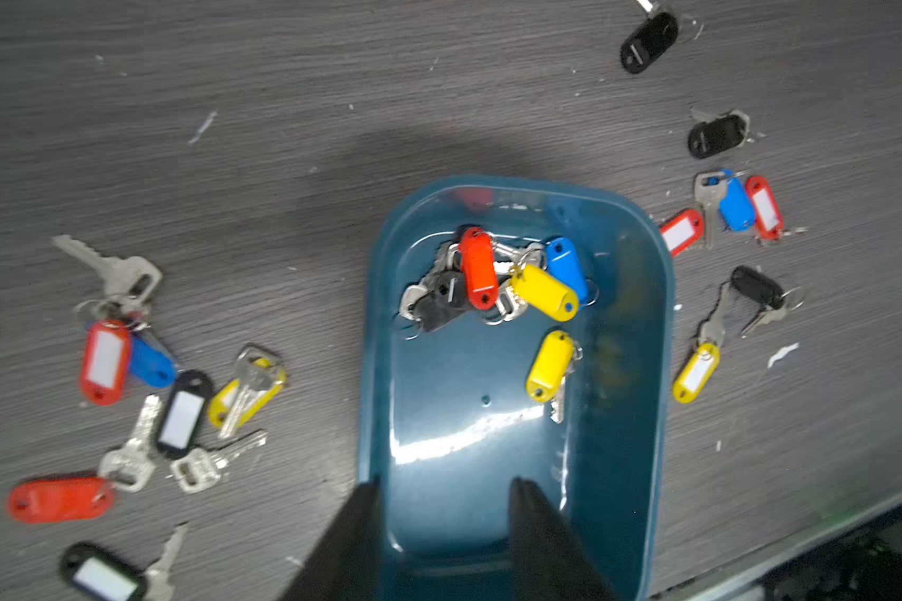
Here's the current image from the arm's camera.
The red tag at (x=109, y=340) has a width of 2 centimeters.
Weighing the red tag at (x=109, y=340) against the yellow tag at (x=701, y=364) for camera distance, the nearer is the red tag.
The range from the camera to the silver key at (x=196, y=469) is 21 centimeters.
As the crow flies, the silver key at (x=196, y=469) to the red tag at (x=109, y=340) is 8 centimeters.
